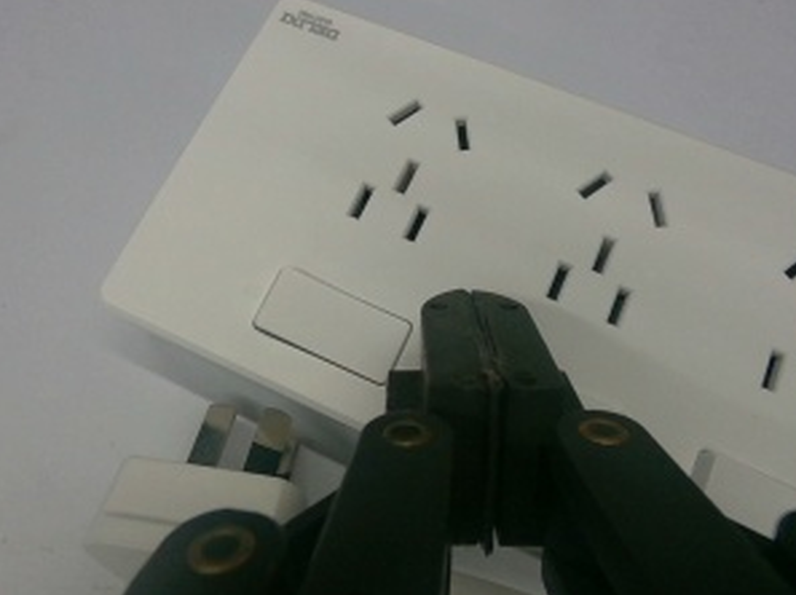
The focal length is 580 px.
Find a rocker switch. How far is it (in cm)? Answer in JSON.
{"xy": [330, 322], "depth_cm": 11.6}
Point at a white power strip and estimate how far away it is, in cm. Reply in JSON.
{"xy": [599, 199], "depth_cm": 12.2}
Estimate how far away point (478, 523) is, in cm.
7.9
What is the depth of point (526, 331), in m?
0.086
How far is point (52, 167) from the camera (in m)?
0.156
